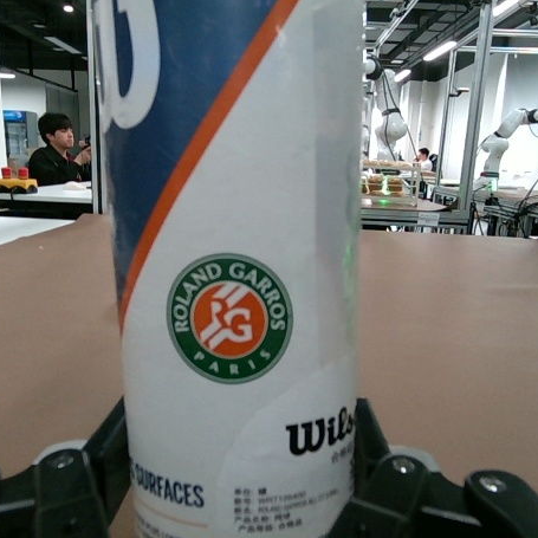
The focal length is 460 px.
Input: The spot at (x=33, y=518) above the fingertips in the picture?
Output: No
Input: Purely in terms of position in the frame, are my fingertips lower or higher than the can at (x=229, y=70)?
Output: Lower
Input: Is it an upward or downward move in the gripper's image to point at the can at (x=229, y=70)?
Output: Up
